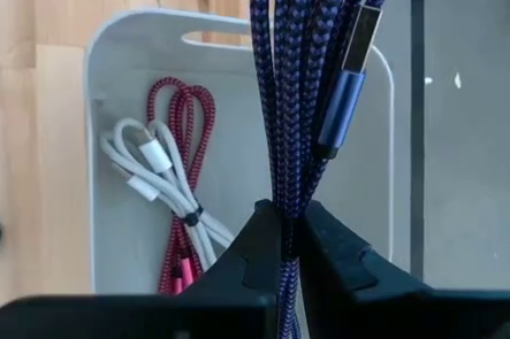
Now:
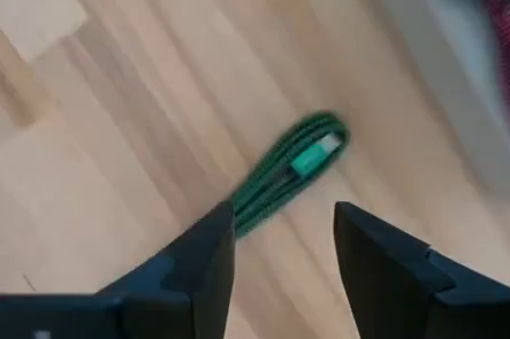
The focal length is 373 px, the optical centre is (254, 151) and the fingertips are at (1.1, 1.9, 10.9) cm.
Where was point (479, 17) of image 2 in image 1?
[165, 223]
